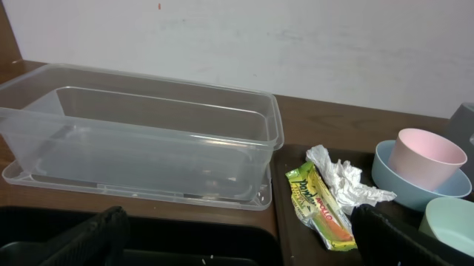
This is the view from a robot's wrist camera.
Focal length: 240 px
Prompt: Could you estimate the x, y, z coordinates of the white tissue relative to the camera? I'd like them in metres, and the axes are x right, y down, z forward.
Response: (0.150, 0.081, 0.315)

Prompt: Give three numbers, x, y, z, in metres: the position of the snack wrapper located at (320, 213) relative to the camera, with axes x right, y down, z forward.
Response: (0.101, 0.100, 0.298)

